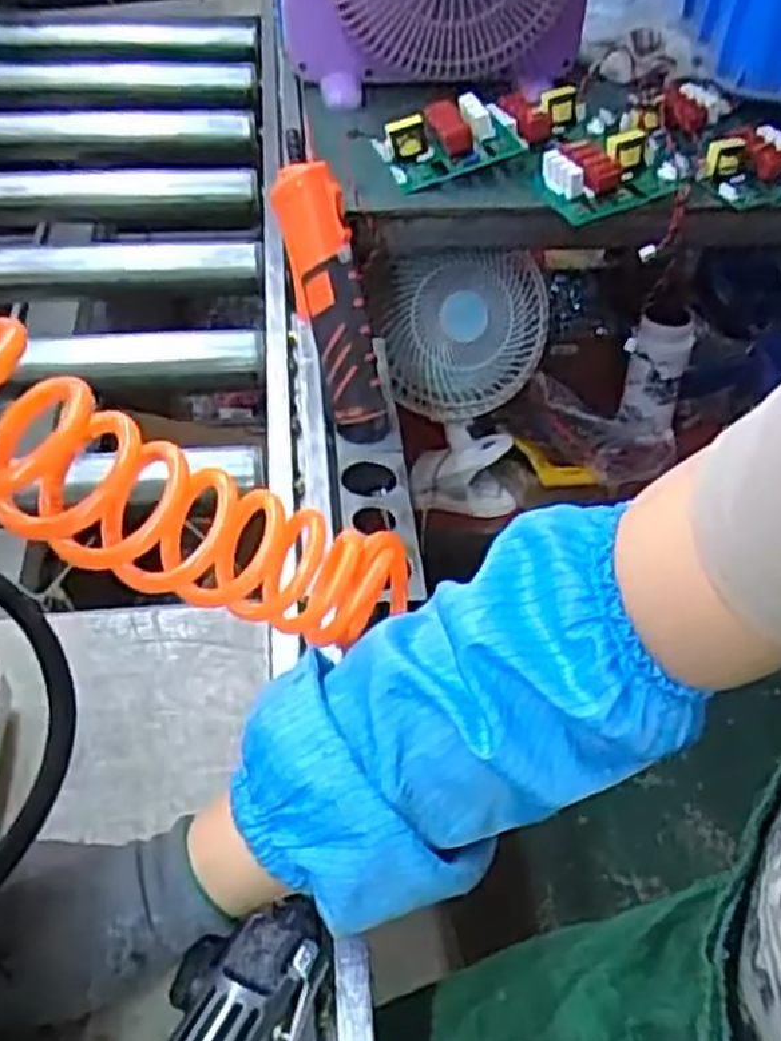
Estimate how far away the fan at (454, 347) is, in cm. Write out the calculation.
Edge pixels: (463, 249), (463, 424)
True size ~ 19.0 cm
Size in the image = 424 - 249 = 175 px
Focal length ~ 970 px
Depth = focal length * true size / size in the image = 970 * 19.0 / 175 = 105.3 cm
